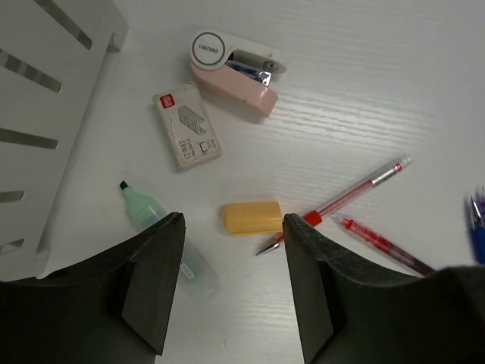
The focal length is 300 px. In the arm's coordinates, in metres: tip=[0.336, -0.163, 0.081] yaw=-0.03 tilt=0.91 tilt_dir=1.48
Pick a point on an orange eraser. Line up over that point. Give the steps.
Orange eraser: pixel (251, 217)
Spot straight below the gripper: (229, 211)
Gap right in the picture ≈ 0.014 m
Gap up in the picture ≈ -0.005 m
Picture right, in the arm's axes = (cos(yaw), sin(yaw)) = (cos(-0.03), sin(-0.03)) = (1.000, -0.030)
Picture up, in the arm's axes = (-sin(yaw), cos(yaw)) = (0.030, 1.000)
Move = gap right * picture right + gap up * picture up = 0.014 * (1.000, -0.030) + (-0.005) * (0.030, 1.000) = (0.014, -0.005) m
Goal = tip + move = (0.336, -0.163) + (0.014, -0.005) = (0.350, -0.168) m
Distance to move = sqrt(0.014^2 + (-0.005)^2) = 0.015 m
Already lined up (within 0.02 m)? 0.015 < 0.02, so yes
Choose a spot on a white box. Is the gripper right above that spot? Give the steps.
White box: pixel (45, 114)
Spot straight below the gripper: (229, 211)
Gap right in the picture ≈ -0.099 m
Gap up in the picture ≈ 0.055 m
Picture right, in the arm's axes = (cos(yaw), sin(yaw)) = (cos(-0.03), sin(-0.03)) = (1.000, -0.030)
Picture up, in the arm's axes = (-sin(yaw), cos(yaw)) = (0.030, 1.000)
Move = gap right * picture right + gap up * picture up = -0.099 * (1.000, -0.030) + 0.055 * (0.030, 1.000) = (-0.097, 0.058) m
Goal = tip + move = (0.336, -0.163) + (-0.097, 0.058) = (0.239, -0.105) m
Distance to move = sqrt((-0.097)^2 + 0.058^2) = 0.113 m
Lined up (within 0.02 m)? 0.113 >= 0.02, so no
